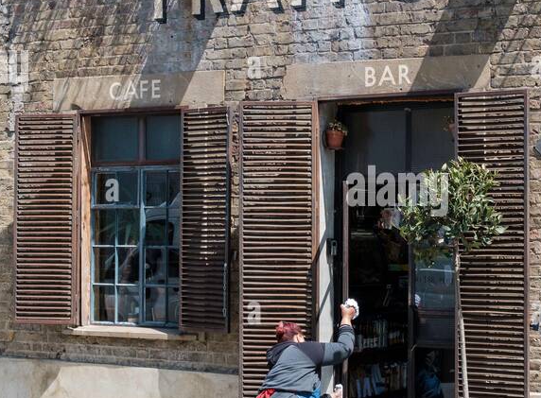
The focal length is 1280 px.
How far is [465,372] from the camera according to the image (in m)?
10.1

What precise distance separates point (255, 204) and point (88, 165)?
7.34 ft

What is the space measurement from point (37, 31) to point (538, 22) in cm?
542

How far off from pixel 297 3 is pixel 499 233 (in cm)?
295

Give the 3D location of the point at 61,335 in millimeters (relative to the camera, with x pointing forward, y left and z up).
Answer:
(12937, 2065, -1353)

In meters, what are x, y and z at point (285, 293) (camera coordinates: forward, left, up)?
(11.34, -0.13, -0.84)

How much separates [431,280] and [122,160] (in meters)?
3.46

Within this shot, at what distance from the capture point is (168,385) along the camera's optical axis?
12187 mm

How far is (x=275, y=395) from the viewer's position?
10552mm

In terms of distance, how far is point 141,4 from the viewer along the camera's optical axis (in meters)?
12.6

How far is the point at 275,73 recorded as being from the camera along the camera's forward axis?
11.6 meters

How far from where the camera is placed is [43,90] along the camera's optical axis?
13175mm

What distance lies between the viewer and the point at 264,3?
38.4ft

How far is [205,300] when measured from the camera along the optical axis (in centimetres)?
1180

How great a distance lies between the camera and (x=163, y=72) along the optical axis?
40.4 ft

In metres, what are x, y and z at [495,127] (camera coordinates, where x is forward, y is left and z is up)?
(10.32, -1.82, 0.59)

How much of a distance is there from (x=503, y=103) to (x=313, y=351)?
2.57 meters

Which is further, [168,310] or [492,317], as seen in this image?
[168,310]

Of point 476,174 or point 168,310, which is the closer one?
point 476,174

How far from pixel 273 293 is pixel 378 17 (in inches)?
102
